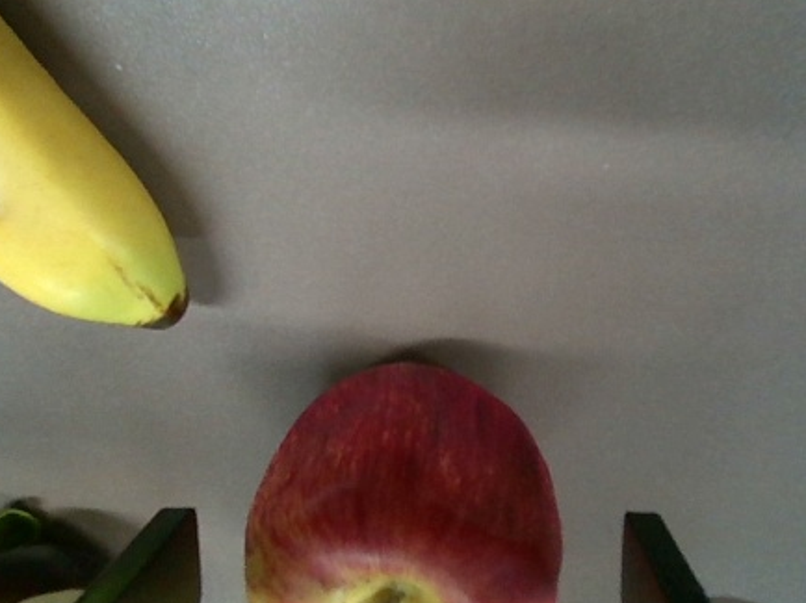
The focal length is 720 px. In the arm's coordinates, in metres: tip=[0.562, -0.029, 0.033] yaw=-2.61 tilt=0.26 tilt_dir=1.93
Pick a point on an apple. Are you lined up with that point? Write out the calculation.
Apple: at (403, 538)
Spot straight below the gripper: (410, 550)
Offset right in the image ≈ 0.002 m
Offset up in the image ≈ 0.023 m
Image right, in the arm's axes = (cos(yaw), sin(yaw)) = (cos(-2.61), sin(-2.61)) = (-0.862, -0.507)
Image up, in the arm's axes = (-sin(yaw), cos(yaw)) = (0.507, -0.862)
Move = offset right * image right + offset up * image up = 0.002 * (-0.862, -0.507) + 0.023 * (0.507, -0.862) = (0.010, -0.021) m
Target = tip + move = (0.562, -0.029) + (0.010, -0.021) = (0.572, -0.050) m
Distance to move = sqrt(0.010^2 + (-0.021)^2) = 0.023 m
Lined up (within 0.02 m)? 0.023 >= 0.02, so no
